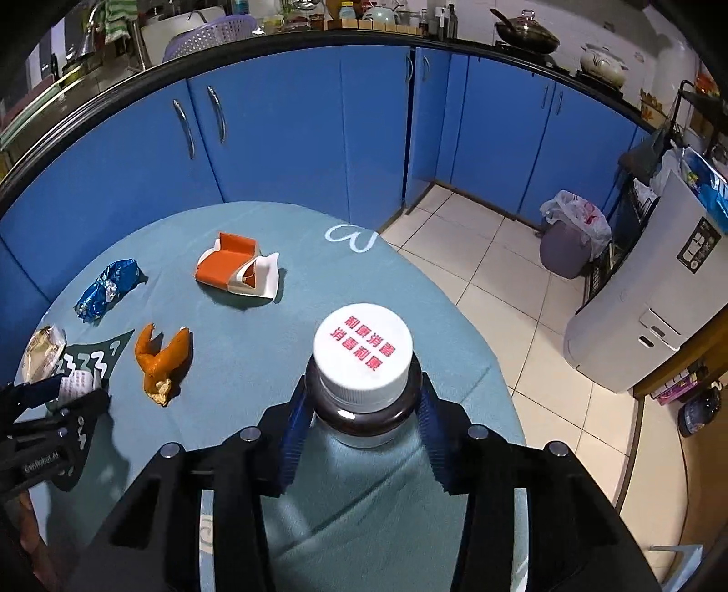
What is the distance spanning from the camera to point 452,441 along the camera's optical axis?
0.074 metres

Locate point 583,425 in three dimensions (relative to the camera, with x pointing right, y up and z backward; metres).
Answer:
(0.710, -0.374, -0.632)

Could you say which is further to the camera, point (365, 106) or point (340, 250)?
point (365, 106)

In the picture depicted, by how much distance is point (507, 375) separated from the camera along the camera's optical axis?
2.488 ft

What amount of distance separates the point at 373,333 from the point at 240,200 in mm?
532

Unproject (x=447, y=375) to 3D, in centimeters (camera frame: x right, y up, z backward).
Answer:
(4.6, -3.7, -14.6)

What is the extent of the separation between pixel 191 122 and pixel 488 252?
110.0cm

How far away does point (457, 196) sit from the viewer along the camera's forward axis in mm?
1302

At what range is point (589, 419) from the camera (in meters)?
0.640

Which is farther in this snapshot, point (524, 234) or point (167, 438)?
point (524, 234)

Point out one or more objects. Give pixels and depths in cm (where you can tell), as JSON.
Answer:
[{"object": "white cap", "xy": [364, 346], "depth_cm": 8.1}, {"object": "plastic bag", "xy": [588, 218], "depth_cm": 81.6}, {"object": "white appliance", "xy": [659, 309]}]

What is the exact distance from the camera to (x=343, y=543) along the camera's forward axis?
0.095 m

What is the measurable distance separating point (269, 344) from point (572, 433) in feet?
3.022

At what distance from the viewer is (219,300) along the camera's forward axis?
0.599ft

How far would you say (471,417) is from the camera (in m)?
0.131

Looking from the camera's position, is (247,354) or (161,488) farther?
(247,354)

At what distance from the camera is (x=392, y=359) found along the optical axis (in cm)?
7.8

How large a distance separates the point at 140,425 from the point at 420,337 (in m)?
0.189
